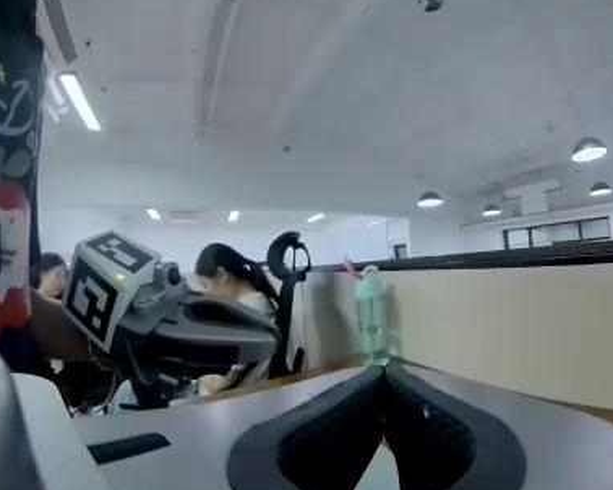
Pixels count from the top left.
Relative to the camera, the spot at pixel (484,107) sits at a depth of 269.8 centimeters.
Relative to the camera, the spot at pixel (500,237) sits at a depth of 478.6 centimeters.
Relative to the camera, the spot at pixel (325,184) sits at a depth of 485.1 centimeters.
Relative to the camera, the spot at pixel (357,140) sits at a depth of 434.2 centimeters.
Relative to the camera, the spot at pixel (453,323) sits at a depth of 46.3 centimeters.
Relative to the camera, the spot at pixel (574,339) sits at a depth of 22.3 centimeters.
